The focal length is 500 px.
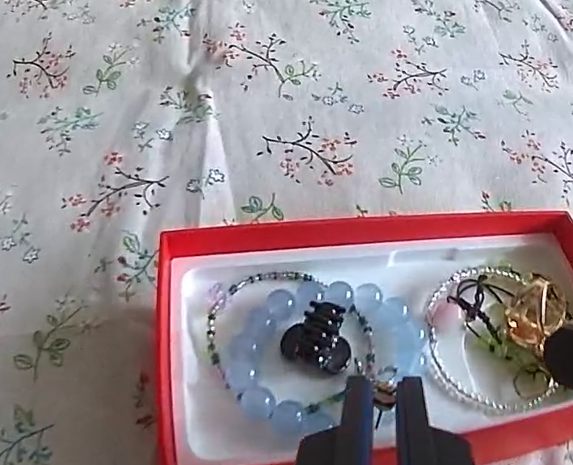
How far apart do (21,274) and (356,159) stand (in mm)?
196

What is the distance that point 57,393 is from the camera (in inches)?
7.50

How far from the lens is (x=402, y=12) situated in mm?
362

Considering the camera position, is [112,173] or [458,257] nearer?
[458,257]

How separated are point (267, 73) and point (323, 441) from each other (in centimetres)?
27.2

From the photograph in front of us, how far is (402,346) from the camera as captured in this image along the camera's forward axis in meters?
0.17

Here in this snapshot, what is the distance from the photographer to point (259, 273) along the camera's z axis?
0.631ft

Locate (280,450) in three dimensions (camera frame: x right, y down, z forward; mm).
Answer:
(-4, 70, 149)

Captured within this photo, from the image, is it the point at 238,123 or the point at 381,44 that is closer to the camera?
the point at 238,123

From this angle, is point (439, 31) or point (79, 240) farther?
point (439, 31)

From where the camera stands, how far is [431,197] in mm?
274

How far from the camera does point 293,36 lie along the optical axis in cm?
33.9

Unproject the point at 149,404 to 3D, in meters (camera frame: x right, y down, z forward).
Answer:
(-0.058, 0.068, 0.189)

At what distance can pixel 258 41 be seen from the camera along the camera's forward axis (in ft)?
1.09

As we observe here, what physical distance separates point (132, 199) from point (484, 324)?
184mm

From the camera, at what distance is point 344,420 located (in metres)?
0.10

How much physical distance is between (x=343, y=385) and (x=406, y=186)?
0.472 feet

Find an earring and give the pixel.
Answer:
(385, 399)

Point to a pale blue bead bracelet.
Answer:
[268,404]
